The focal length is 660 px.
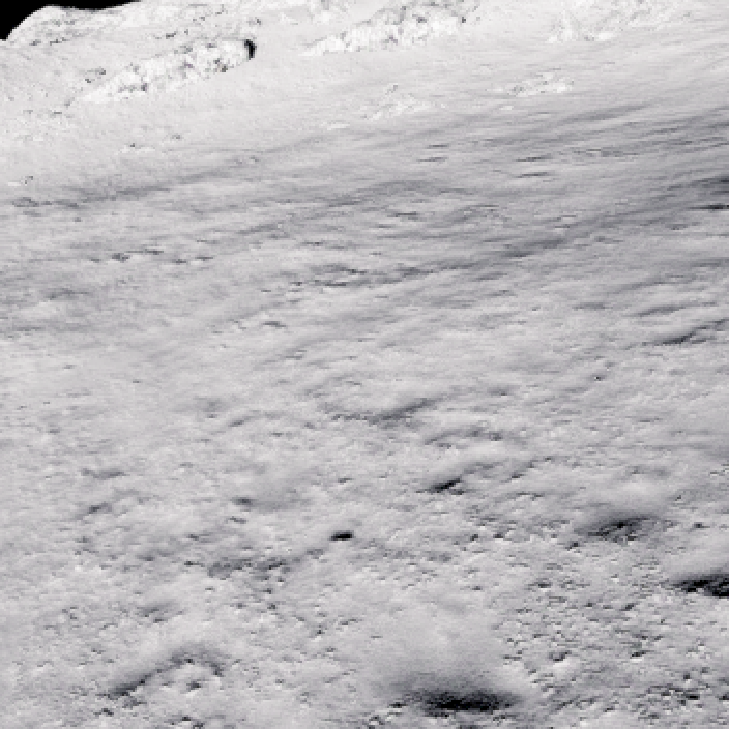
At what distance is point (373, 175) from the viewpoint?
28.3 m

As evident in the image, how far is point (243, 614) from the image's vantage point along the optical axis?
23.7ft

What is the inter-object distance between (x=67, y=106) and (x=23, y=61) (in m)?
10.3

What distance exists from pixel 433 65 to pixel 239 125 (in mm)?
13349

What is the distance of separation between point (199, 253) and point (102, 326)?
486 centimetres

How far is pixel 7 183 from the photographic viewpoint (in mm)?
39222

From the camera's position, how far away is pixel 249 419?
11.4 metres

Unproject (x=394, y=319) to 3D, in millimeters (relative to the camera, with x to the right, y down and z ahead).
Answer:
(602, -859, 13432)

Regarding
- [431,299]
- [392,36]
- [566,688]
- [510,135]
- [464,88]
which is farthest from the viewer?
[392,36]

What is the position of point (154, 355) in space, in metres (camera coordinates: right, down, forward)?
(-4.89, -0.18, 15.43)

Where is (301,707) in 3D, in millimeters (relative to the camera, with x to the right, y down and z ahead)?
(-572, 3111, 5802)

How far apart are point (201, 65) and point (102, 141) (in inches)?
405

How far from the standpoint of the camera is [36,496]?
446 inches

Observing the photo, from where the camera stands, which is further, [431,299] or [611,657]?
[431,299]

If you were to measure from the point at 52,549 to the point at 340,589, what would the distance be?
512 centimetres

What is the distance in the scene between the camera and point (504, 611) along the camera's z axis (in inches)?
237

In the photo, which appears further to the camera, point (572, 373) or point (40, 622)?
point (572, 373)

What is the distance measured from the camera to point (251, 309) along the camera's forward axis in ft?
53.8

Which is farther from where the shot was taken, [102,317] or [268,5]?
[268,5]

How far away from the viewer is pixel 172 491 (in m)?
10.1

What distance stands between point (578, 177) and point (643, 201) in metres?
4.82

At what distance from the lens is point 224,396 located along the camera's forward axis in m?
12.5

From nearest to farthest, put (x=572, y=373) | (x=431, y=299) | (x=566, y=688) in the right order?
(x=566, y=688)
(x=572, y=373)
(x=431, y=299)
